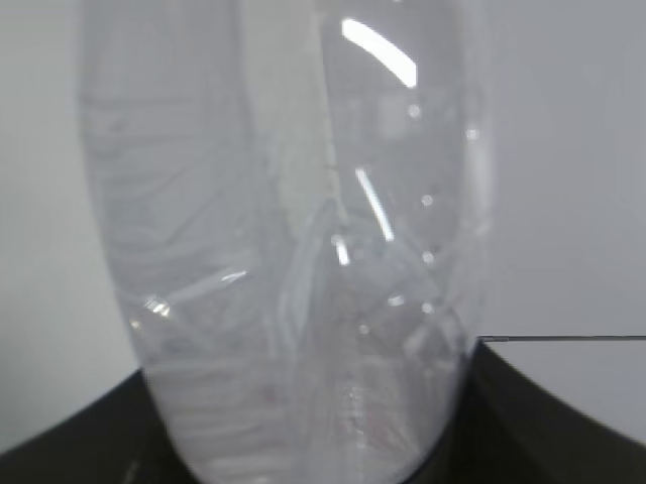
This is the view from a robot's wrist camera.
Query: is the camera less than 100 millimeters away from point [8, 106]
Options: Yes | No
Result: No
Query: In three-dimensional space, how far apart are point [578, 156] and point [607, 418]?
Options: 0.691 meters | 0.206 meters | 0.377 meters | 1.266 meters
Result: 0.206 meters
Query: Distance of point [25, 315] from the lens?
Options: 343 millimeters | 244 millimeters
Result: 244 millimeters
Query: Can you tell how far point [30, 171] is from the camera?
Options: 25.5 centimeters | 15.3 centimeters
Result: 25.5 centimeters
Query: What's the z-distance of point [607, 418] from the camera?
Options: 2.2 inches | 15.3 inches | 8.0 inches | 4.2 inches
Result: 15.3 inches
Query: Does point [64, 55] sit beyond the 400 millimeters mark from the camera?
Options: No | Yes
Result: No
